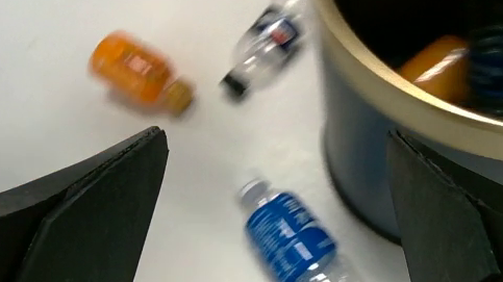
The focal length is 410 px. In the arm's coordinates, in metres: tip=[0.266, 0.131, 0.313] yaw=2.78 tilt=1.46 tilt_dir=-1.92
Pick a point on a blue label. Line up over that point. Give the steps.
Blue label: pixel (288, 237)
Spot straight below the gripper: (316, 259)
Gap right in the image ≈ -0.024 m
Gap up in the image ≈ 0.018 m
Image right, in the arm's axes = (cos(yaw), sin(yaw)) = (cos(2.78), sin(2.78)) = (-0.935, 0.354)
Image up, in the arm's axes = (-sin(yaw), cos(yaw)) = (-0.354, -0.935)
Move = gap right × image right + gap up × image up = -0.024 × (-0.935, 0.354) + 0.018 × (-0.354, -0.935) = (0.016, -0.025) m
New position = tip + move = (0.266, 0.131) + (0.016, -0.025) = (0.282, 0.106) m
Length of the move = √(0.016² + (-0.025)²) = 0.030 m
Lined up before moving (within 0.02 m)? 0.030 ≥ 0.02, so no
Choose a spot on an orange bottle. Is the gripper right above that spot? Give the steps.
Orange bottle: pixel (136, 69)
Spot straight below the gripper: (316, 259)
Gap right in the image ≈ -0.200 m
Gap up in the image ≈ 0.204 m
Image right, in the arm's axes = (cos(yaw), sin(yaw)) = (cos(2.78), sin(2.78)) = (-0.935, 0.354)
Image up, in the arm's axes = (-sin(yaw), cos(yaw)) = (-0.354, -0.935)
Move = gap right × image right + gap up × image up = -0.200 × (-0.935, 0.354) + 0.204 × (-0.354, -0.935) = (0.115, -0.262) m
New position = tip + move = (0.266, 0.131) + (0.115, -0.262) = (0.381, -0.131) m
Length of the move = √(0.115² + (-0.262)²) = 0.286 m
Lined up (within 0.02 m)? 0.286 ≥ 0.02, so no
